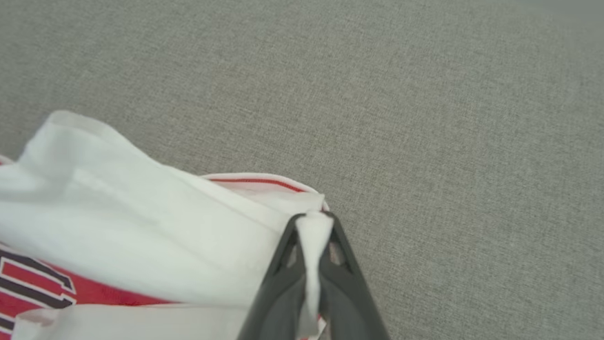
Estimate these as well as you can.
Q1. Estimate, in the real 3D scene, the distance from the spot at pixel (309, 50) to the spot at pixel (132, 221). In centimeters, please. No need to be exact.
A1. About 19 centimeters

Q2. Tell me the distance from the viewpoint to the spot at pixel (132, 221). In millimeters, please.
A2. About 109 millimeters

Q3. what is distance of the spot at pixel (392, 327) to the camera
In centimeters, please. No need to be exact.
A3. About 18 centimeters

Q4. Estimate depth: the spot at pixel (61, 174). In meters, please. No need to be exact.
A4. About 0.11 meters

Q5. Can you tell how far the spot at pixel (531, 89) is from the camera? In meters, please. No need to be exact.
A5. About 0.25 meters

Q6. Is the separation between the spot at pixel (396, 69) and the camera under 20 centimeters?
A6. No

